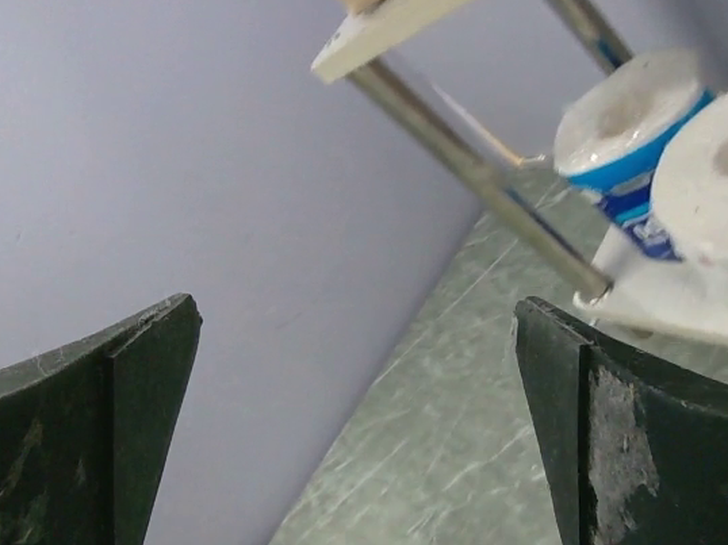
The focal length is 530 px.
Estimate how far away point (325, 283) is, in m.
0.709
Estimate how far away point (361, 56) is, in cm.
28.6
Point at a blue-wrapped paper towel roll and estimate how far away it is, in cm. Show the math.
Pixel: (615, 133)
Edge pixels: (612, 221), (648, 53)
Apparent span = sqrt((648 - 612)^2 + (221 - 53)^2) = 172 px
Actual span ≈ 11.7 cm
Distance = focal length * actual span / apparent span = 530 * 11.7 / 172 = 36.1 cm
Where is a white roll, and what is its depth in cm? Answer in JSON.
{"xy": [725, 187], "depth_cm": 25.3}
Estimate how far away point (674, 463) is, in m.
0.074
